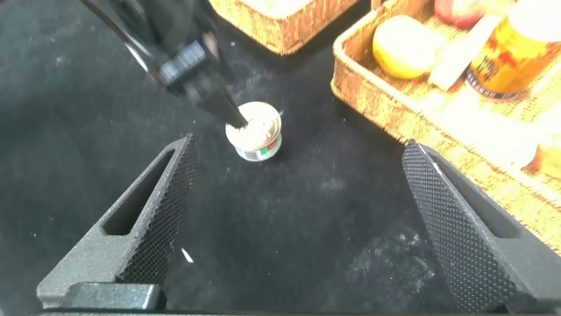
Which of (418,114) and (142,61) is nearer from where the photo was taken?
(142,61)

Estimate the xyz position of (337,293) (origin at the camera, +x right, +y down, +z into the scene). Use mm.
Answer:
(57, 130, 278)

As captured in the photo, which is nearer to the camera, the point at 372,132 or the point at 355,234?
the point at 355,234

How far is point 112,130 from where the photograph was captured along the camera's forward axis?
407mm

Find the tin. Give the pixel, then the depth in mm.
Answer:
(255, 132), 331 mm

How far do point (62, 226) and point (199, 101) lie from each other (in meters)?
0.259

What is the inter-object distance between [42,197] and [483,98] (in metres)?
0.577

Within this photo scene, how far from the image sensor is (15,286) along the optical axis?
1.054ft

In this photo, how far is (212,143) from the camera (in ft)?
1.232

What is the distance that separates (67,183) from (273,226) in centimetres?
28.4

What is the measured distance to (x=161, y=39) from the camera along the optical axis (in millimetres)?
233

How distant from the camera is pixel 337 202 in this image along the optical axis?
1.048ft

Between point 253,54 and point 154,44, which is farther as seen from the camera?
point 253,54

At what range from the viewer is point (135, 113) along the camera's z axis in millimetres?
415

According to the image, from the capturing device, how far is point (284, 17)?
37.2cm

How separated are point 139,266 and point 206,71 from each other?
19.6 centimetres

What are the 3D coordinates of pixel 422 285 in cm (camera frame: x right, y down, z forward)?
(13.8, 12.0, 27.2)

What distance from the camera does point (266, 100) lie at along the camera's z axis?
0.396m
